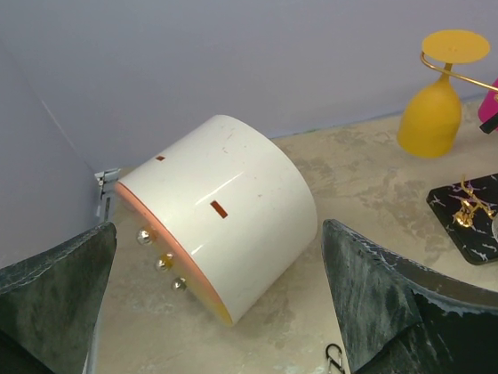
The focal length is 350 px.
In this image, is the white cylinder at x=225, y=202 narrower than 88 millimetres?

no

Distance of the black carabiner at x=332, y=361 from the lens? Spell it out.

four hundred seventy-five millimetres

Please give distance of the white cylinder at x=225, y=202 from the black carabiner at x=332, y=361. Spell it out.

two hundred eighty-eight millimetres

